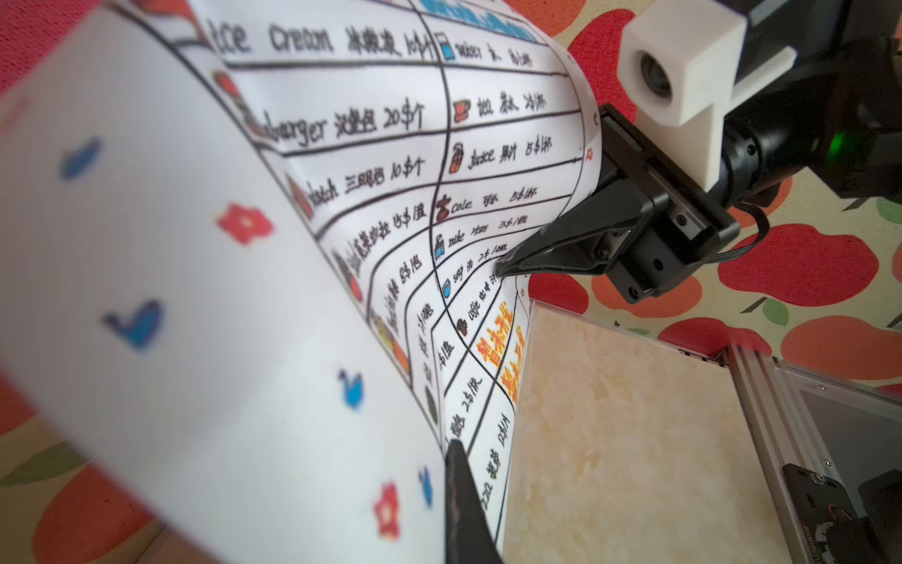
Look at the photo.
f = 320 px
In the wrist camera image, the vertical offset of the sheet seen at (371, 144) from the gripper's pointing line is 8.0 cm up.
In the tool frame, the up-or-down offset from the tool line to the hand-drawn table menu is 8.6 cm up.
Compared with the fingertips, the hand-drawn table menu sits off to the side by 0.8 cm left.
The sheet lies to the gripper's left.
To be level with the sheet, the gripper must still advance 2.1 cm.
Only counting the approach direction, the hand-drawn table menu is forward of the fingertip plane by 2.9 cm.
